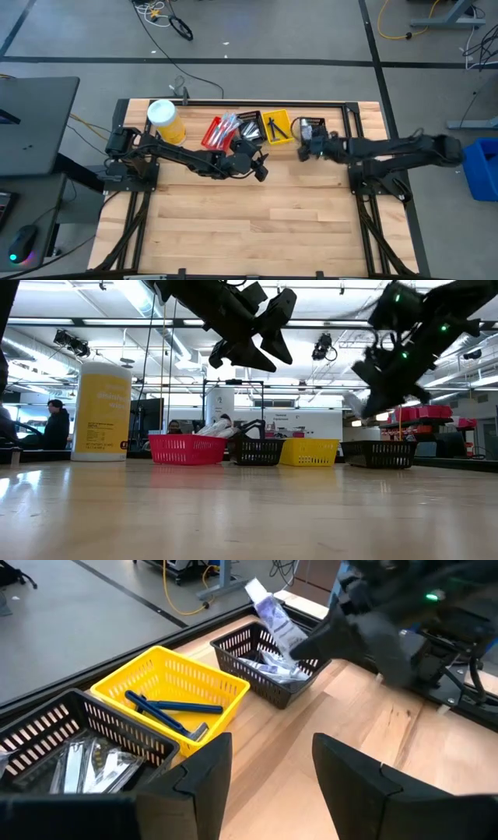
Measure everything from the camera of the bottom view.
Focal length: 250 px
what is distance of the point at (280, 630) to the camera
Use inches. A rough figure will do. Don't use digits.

Eleven inches.

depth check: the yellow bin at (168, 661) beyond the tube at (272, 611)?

Yes.

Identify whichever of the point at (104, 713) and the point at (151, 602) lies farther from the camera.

The point at (151, 602).

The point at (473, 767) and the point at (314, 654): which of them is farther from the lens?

The point at (473, 767).

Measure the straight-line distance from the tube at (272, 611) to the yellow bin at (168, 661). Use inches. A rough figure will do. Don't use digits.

Seven inches.

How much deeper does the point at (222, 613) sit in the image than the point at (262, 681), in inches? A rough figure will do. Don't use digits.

Seven inches.

